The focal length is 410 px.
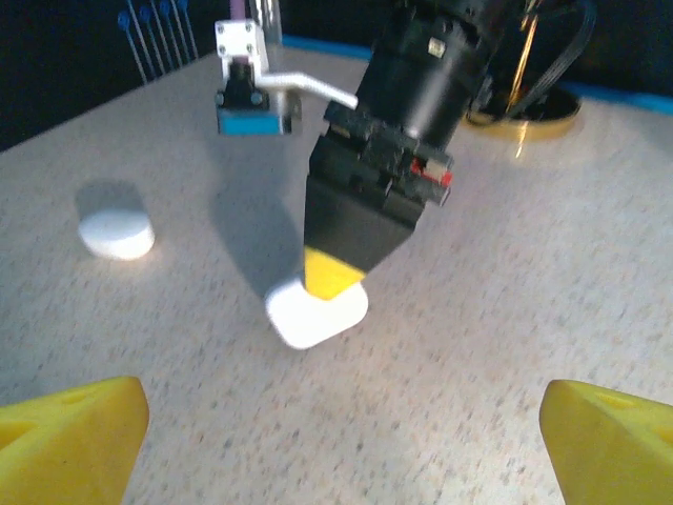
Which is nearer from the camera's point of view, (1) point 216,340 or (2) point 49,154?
(1) point 216,340

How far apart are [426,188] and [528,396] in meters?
0.151

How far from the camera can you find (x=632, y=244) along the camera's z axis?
0.338 metres

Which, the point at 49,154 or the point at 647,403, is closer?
the point at 647,403

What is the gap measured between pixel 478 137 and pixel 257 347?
351mm

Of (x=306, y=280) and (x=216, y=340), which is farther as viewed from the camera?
(x=216, y=340)

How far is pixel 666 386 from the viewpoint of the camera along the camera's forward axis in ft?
0.814

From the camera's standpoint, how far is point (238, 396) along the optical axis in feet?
0.824

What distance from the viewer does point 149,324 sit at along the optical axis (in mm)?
291

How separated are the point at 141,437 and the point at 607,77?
2.283ft

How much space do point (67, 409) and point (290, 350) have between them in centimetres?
20.6

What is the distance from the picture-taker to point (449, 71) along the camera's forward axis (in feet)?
0.621

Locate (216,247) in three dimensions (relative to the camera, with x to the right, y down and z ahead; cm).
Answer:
(-10.2, -0.3, 34.8)

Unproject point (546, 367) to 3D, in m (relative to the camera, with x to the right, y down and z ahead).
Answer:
(0.134, 0.074, 0.259)

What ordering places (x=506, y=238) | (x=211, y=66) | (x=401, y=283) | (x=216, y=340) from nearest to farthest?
1. (x=216, y=340)
2. (x=401, y=283)
3. (x=506, y=238)
4. (x=211, y=66)

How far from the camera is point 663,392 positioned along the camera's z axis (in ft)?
0.805

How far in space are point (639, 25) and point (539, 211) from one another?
352 mm

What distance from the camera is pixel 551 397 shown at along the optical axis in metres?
0.088

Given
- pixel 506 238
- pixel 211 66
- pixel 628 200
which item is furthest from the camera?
pixel 211 66

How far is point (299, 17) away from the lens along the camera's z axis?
74.4cm

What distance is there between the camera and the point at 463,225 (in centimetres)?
36.0

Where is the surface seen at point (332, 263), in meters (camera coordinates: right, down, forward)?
(-0.002, 0.006, 0.213)

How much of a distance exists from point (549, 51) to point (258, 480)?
2.106ft
